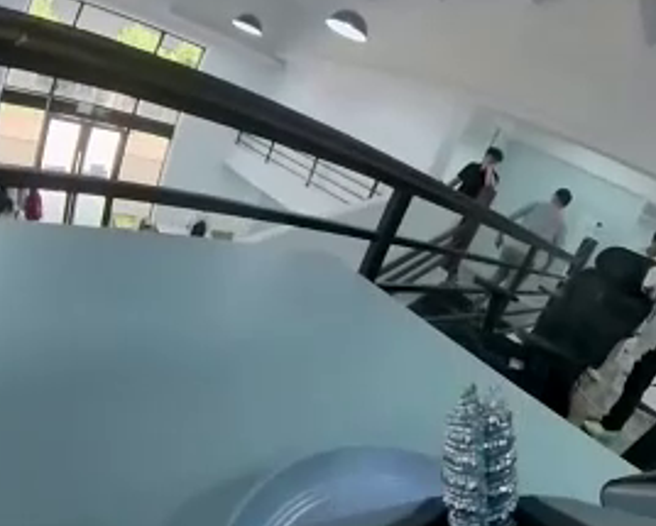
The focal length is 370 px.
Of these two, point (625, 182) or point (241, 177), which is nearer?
point (625, 182)

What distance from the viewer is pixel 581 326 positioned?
3.882 feet

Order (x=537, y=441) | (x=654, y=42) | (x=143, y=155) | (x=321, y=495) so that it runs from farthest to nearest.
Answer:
(x=143, y=155)
(x=654, y=42)
(x=537, y=441)
(x=321, y=495)

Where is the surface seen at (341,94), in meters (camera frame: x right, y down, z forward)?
(0.099, -2.608, 5.771)

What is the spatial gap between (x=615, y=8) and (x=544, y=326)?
3.863 metres

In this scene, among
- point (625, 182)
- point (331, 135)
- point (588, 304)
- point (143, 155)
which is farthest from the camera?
point (143, 155)

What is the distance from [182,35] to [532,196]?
608.7cm

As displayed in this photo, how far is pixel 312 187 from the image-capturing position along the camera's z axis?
6.100 meters

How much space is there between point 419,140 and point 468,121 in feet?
2.275

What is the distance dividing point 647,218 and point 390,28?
4590 mm

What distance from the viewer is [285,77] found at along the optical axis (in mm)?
6771

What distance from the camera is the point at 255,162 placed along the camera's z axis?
7047mm

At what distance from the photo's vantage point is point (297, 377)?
42.8 centimetres

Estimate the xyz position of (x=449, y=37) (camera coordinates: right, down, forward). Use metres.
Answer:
(1.366, -3.016, 4.439)

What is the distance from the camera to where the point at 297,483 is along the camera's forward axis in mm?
238

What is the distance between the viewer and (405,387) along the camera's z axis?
1.555ft

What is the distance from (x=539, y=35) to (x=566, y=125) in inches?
48.14

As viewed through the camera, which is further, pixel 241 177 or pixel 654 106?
pixel 241 177

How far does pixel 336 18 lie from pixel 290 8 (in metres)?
2.462

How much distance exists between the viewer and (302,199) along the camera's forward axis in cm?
623.6

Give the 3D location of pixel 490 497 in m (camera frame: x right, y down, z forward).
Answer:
(0.038, 0.061, 0.077)

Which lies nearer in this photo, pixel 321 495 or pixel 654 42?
pixel 321 495

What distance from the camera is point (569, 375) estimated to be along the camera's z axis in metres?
1.059
